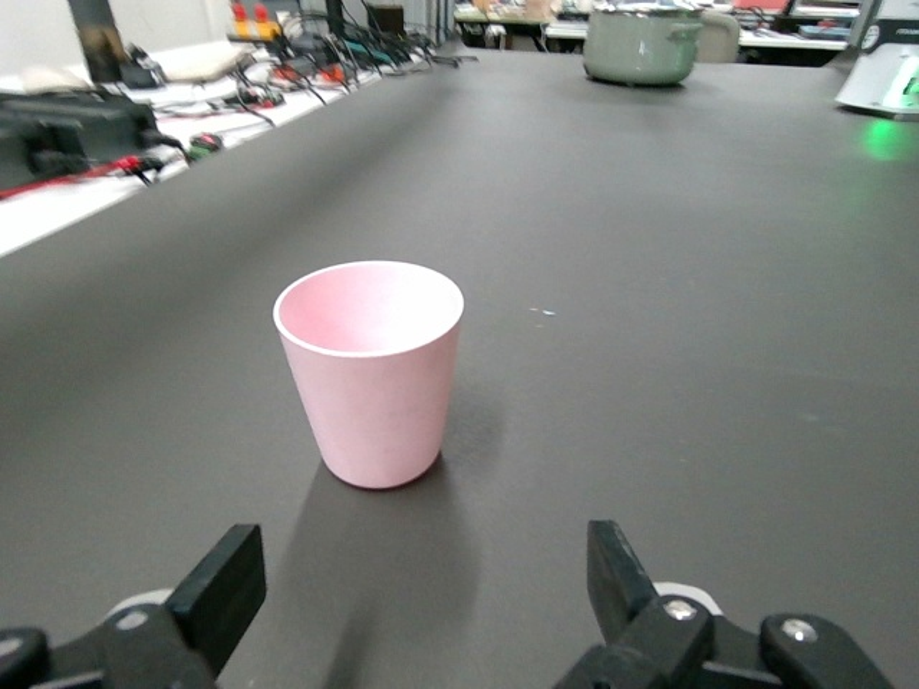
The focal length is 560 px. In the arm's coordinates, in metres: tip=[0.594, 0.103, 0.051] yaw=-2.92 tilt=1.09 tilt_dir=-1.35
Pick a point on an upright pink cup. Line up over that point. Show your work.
Upright pink cup: pixel (371, 366)
Going straight down, the gripper lands at: (434, 650)
Error right in the image ≈ -0.023 m
Error up in the image ≈ 0.063 m
Image right, in the arm's axes = (cos(yaw), sin(yaw)) = (cos(-2.92), sin(-2.92)) = (-0.976, -0.220)
Image up, in the arm's axes = (-sin(yaw), cos(yaw)) = (0.220, -0.976)
Move = error right × image right + error up × image up = -0.023 × (-0.976, -0.220) + 0.063 × (0.220, -0.976) = (0.036, -0.056) m
New position = tip + move = (0.594, 0.103) + (0.036, -0.056) = (0.630, 0.047) m
Length of the move = √(0.036² + (-0.056)²) = 0.067 m
Lined up already (within 0.02 m)? 0.067 ≥ 0.02, so no
